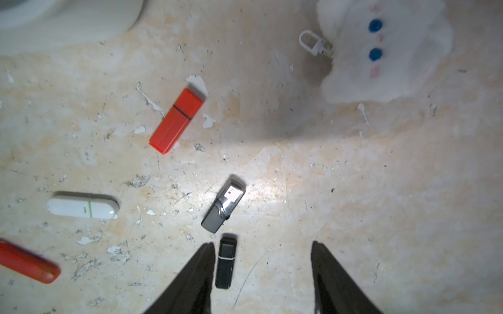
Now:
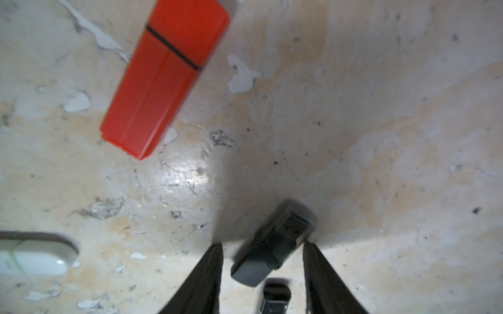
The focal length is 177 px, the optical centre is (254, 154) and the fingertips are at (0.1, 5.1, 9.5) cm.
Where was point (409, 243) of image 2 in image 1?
[303, 211]
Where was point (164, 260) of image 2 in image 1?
[165, 216]
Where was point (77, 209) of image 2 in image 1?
[126, 181]
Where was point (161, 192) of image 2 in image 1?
[169, 173]
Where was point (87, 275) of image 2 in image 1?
[119, 226]
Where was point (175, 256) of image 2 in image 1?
[171, 213]
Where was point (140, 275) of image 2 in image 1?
[149, 227]
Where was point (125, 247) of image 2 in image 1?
[145, 206]
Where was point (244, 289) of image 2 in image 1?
[208, 235]
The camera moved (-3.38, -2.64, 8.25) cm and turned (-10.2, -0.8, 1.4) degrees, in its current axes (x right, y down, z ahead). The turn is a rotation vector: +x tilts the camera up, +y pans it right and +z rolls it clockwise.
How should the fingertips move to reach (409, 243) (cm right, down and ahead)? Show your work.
Match in image 1: (303, 211)
Lens distortion: small
With the camera's turn undone = (303, 211) rotated by (10.2, 0.8, -1.4) degrees = (305, 177)
Disparity in x = 305 - 409 = -104 px
Pixels from centre = 305 - 254 = 51 px
Depth = (focal length × move right - pixels from centre × move ahead) / disparity = (177 × (-3.38) - 51 × 8.25) / (-104) = (-598.26 - 420.75) / (-104) = -1019.01 / (-104) = 9.8 cm
Right of the camera ≈ 8.6 cm
Down from the camera ≈ 4.6 cm
From the fingertips = (right, down, depth) - fingertips = (8.6, 4.6, 9.8) - (0.1, 5.1, 9.5) = (8.5, -0.5, 0.3) cm
Between the fingers? no
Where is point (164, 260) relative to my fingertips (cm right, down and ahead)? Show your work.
Match in image 1: (165, 216)
Lens distortion: small
With the camera's turn undone = (165, 216) rotated by (10.2, 0.8, -1.4) degrees = (173, 184)
Disparity in y = 184 - 260 = -76 px
Pixels from centre = 184 - 154 = 30 px
Depth = (focal length × move down - pixels from centre × move ahead) / disparity = (177 × (-2.64) - 30 × 8.25) / (-76) = (-467.28 - 247.5) / (-76) = -714.78 / (-76) = 9.4 cm
Right of the camera ≈ -4.8 cm
Down from the camera ≈ 5.3 cm
From the fingertips = (right, down, depth) - fingertips = (-4.8, 5.3, 9.4) - (0.1, 5.1, 9.5) = (-4.9, 0.2, -0.1) cm
Between the fingers? maybe
